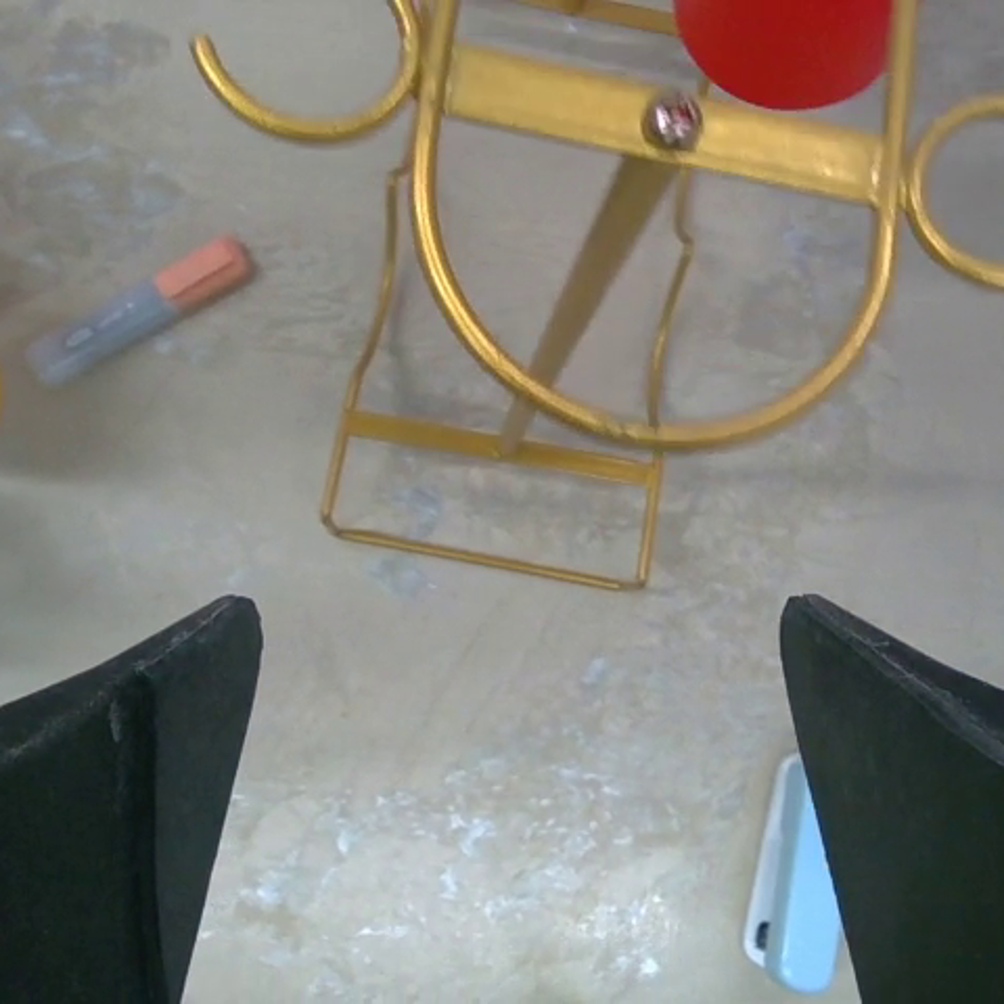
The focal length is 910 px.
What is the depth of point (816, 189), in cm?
14.7
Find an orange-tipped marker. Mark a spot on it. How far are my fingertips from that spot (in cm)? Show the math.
Where the fingertips would meet: pixel (519, 609), depth ≈ 15.0 cm
Orange-tipped marker: pixel (214, 270), depth ≈ 45.6 cm
Ahead = object depth − fingertip depth = 45.6 − 15.0 = 30.6 cm
Right of the fingertips ≈ -15.7 cm
Down from the fingertips ≈ -13.9 cm
Straight-line distance = √(ahead² + right² + down²) = √(30.6² + (-15.7)² + (-13.9)²) = 37.1 cm
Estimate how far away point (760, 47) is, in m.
0.304
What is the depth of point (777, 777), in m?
0.467
